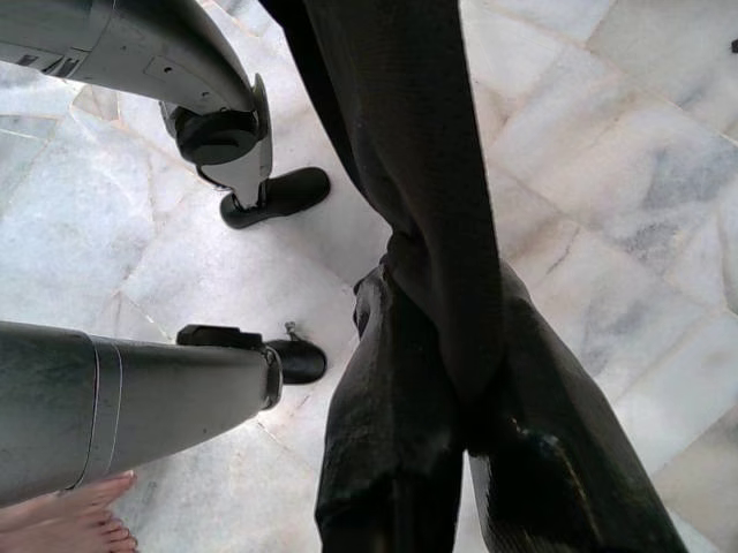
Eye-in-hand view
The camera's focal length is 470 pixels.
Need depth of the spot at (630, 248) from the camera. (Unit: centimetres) I'd say 78.5 centimetres.
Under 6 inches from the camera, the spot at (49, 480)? no
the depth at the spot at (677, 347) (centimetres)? Close to 76.2 centimetres.
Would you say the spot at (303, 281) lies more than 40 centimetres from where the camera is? yes
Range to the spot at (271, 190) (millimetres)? The camera is 758 millimetres from the spot at (271, 190).
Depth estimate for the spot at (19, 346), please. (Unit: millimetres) It's roughly 197 millimetres from the lens.
